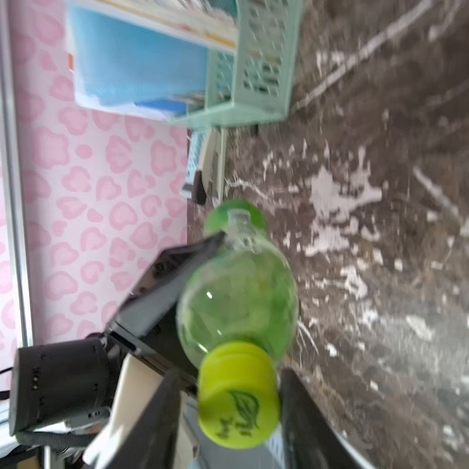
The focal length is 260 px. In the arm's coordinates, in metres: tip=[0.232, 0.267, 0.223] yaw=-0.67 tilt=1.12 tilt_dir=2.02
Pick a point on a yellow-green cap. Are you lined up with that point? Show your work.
Yellow-green cap: at (237, 396)
Going straight down, the gripper lands at: (229, 385)
Error right in the image ~ 0.010 m
Error up in the image ~ 0.002 m
Image right, in the arm's axes = (cos(yaw), sin(yaw)) = (cos(-0.67), sin(-0.67)) = (0.784, -0.621)
Image up, in the arm's axes = (-sin(yaw), cos(yaw)) = (0.621, 0.784)
Move = error right * image right + error up * image up = 0.010 * (0.784, -0.621) + 0.002 * (0.621, 0.784) = (0.009, -0.005) m
New position = tip + move = (0.232, 0.267) + (0.009, -0.005) = (0.241, 0.262) m
Length of the move = sqrt(0.009**2 + (-0.005)**2) = 0.010 m
Lined up (within 0.02 m)? 0.010 < 0.02, so yes
